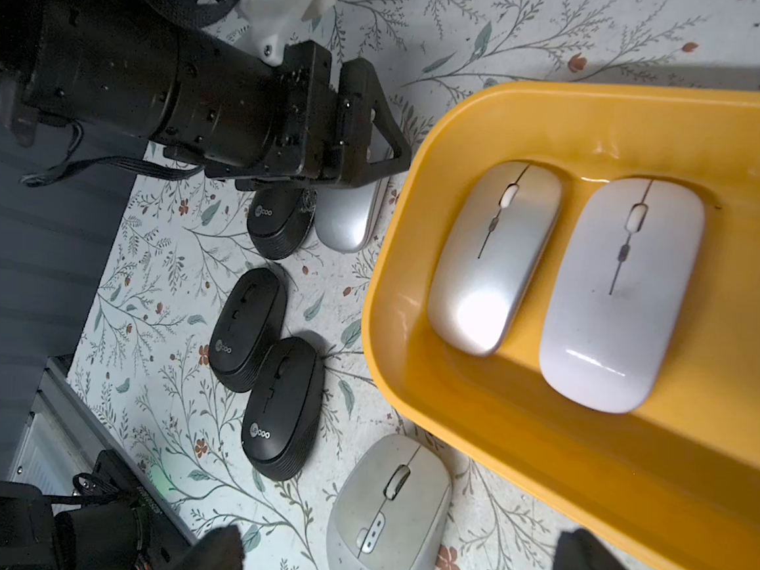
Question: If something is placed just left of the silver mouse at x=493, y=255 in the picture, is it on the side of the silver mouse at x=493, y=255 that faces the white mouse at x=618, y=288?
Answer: No

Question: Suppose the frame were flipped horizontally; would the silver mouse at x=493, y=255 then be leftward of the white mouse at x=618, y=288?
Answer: No

